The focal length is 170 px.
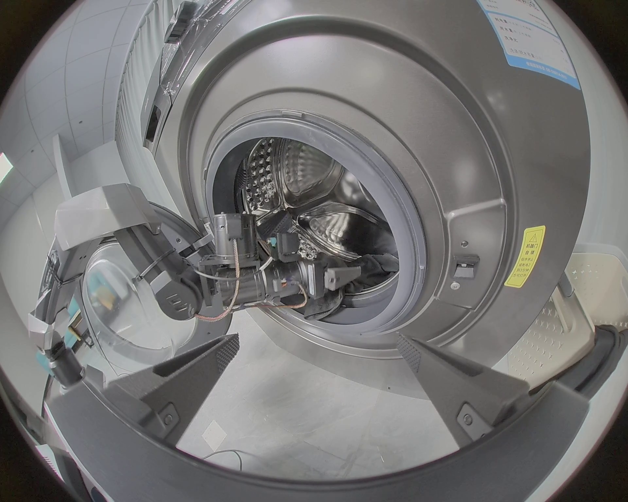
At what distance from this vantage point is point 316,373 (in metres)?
0.487

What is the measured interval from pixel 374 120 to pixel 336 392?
0.610 meters

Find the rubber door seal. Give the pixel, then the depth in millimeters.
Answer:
(411, 260), 131 millimeters

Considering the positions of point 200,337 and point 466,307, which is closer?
point 466,307

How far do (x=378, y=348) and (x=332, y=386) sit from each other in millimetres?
329

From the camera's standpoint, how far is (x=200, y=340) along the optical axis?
34.6 cm

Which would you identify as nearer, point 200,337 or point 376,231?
point 200,337

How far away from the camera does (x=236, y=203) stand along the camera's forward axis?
29.7 cm

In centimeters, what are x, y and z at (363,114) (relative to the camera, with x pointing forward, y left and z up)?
(9.1, -3.2, 8.9)

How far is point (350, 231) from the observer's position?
514 mm

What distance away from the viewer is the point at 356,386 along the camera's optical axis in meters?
0.412

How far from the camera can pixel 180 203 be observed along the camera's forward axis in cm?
30.4

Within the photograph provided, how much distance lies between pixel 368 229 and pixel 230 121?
0.426 m

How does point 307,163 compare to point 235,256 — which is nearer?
point 235,256

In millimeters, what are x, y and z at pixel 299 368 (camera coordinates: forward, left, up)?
(518, 52, -414)

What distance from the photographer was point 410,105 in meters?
0.071

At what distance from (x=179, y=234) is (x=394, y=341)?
0.406m

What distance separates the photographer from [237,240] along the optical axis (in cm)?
19.3
